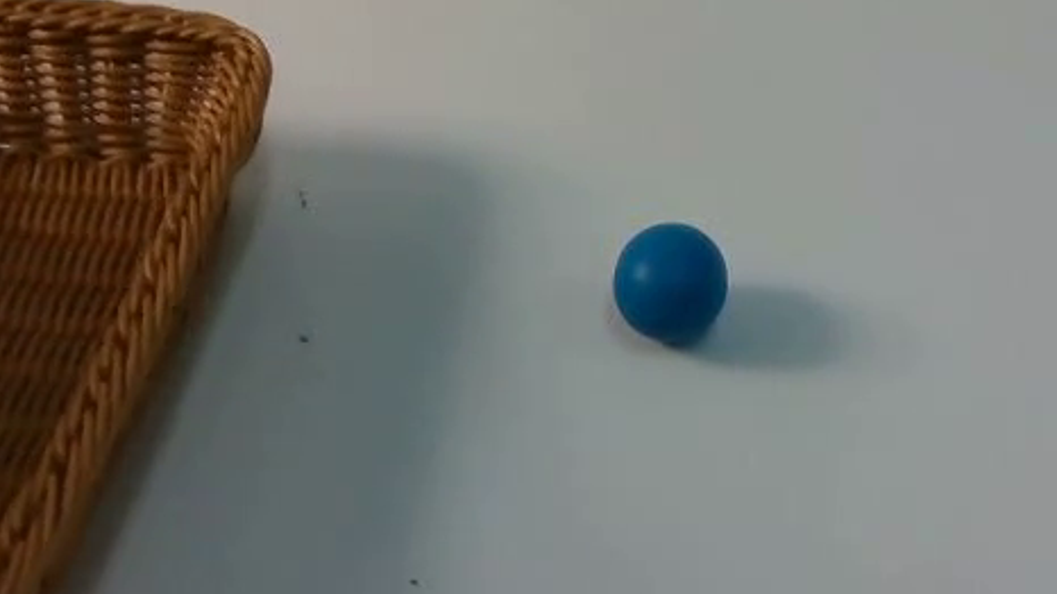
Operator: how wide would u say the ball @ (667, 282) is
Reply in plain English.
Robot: The real width of the ball @ (667, 282) is roughly 4.1cm.
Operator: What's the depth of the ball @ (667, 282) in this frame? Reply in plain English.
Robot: From the lens, the ball @ (667, 282) is about 47.6cm away.
